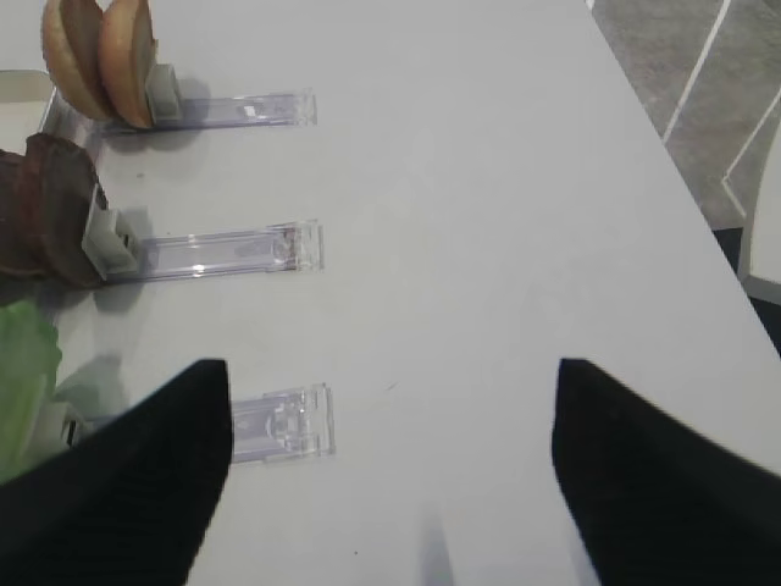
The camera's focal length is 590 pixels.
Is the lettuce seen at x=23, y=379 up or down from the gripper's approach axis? down
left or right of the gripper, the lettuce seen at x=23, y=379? left
